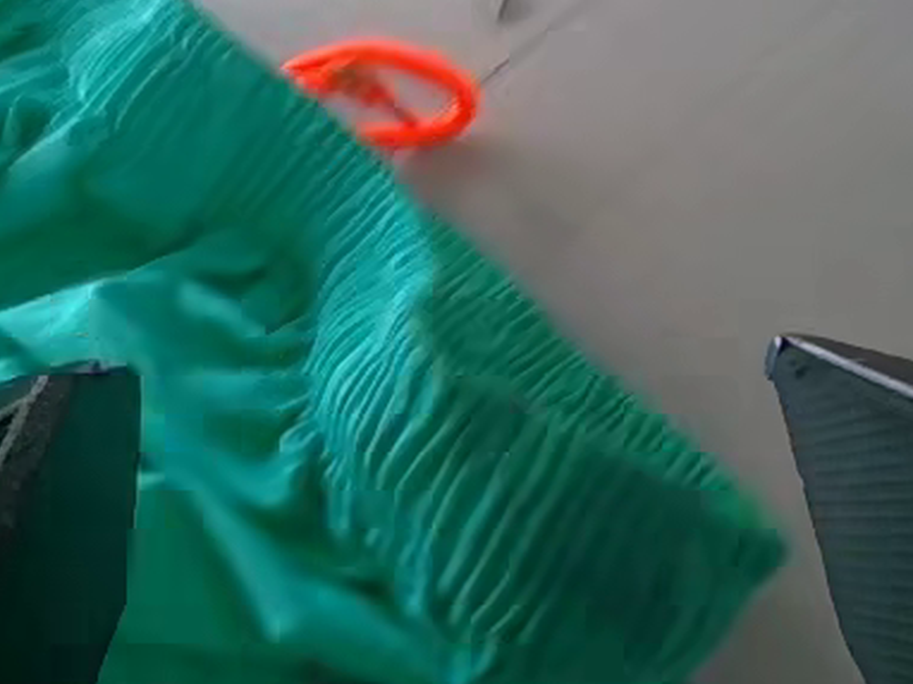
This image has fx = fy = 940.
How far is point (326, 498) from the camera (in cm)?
10.5
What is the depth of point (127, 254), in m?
0.135
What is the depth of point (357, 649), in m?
0.095
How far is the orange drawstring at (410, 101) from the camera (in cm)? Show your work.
Actual span ≈ 3.0 cm
Edges: (340, 42), (455, 139)
Span in the image = √((455 - 340)² + (139 - 42)²) = 150 px
Depth = focal length × actual span / span in the image = 940 × 3.0 / 150 = 18.8 cm
